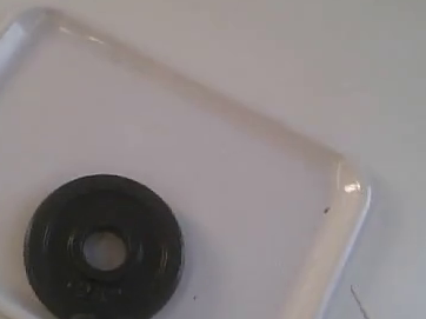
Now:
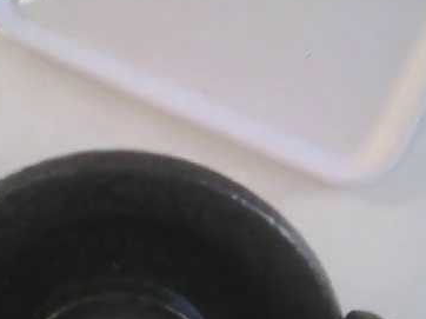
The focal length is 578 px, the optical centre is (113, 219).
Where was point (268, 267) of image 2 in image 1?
moved
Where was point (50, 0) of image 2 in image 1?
out of view
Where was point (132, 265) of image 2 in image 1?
moved
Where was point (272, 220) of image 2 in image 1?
moved
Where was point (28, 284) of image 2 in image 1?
moved
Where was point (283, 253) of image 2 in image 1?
moved
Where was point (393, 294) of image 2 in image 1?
out of view
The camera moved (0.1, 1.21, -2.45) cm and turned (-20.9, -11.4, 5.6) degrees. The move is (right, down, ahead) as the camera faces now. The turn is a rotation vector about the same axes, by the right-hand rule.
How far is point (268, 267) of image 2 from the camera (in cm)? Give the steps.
Same point in image 1: it moved, so can't triangulate
Depth by eye: about 9.8 cm
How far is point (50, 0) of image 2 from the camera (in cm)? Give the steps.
Same point in image 1: out of view, so can't triangulate
Depth by eye: about 38.5 cm
